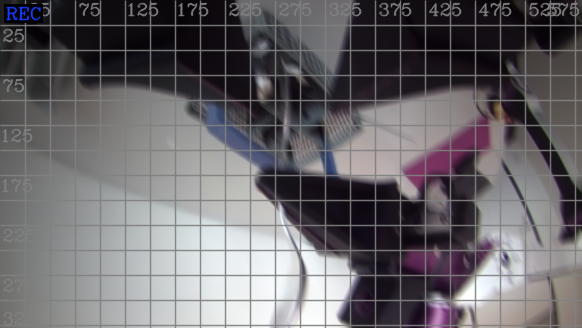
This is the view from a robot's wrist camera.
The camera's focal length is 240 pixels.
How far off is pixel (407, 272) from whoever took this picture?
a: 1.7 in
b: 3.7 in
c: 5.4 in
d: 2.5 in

c

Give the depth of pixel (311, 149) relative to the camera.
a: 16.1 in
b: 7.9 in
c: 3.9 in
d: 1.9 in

a

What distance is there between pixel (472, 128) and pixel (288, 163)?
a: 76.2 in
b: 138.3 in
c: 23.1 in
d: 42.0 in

c

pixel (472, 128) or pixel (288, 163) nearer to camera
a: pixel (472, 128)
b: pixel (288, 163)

b

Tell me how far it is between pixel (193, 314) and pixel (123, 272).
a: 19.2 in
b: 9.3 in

b

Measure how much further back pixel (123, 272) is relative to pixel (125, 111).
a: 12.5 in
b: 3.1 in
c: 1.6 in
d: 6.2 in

b

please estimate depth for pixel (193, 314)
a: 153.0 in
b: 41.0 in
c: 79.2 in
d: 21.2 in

d

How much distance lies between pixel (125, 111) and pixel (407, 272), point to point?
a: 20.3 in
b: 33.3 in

a

